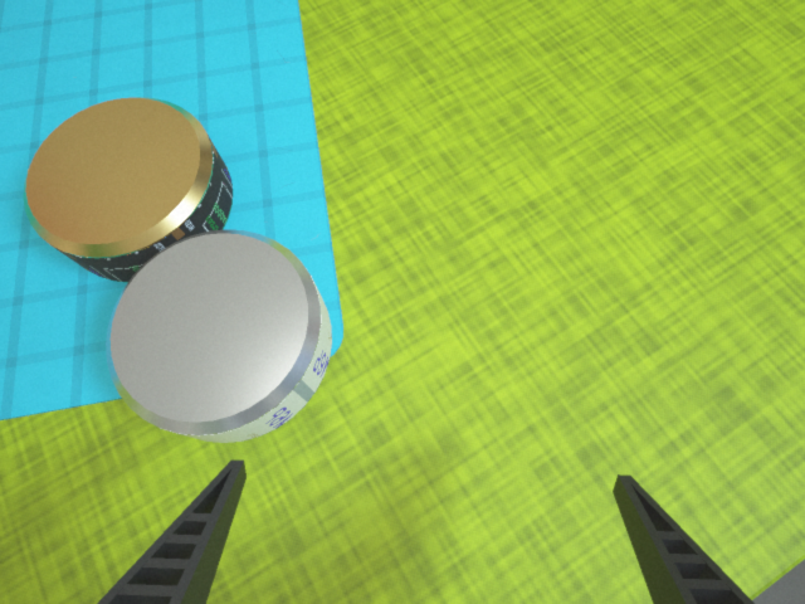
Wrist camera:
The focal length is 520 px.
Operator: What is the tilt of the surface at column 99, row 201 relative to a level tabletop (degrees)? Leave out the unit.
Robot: 0
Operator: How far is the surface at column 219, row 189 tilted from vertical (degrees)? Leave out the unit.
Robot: 0
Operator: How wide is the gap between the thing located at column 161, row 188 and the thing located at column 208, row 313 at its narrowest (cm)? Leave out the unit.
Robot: 0.5
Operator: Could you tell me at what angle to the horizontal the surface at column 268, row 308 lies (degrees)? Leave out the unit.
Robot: 0
